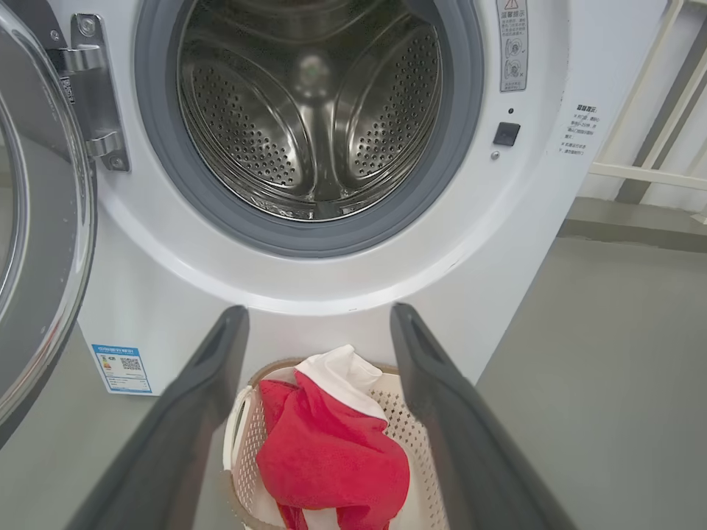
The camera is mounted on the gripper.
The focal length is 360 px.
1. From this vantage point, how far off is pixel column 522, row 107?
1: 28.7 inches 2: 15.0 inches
2
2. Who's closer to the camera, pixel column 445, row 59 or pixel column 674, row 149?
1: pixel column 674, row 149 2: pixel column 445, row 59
2
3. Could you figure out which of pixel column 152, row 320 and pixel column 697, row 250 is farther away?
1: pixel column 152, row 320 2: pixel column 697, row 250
2
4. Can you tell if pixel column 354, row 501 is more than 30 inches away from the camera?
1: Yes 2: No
2
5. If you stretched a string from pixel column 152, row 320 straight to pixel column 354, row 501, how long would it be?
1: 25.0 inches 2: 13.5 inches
2
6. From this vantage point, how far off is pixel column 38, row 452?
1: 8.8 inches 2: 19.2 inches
2
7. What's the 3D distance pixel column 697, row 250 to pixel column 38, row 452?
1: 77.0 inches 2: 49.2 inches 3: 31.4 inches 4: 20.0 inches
1
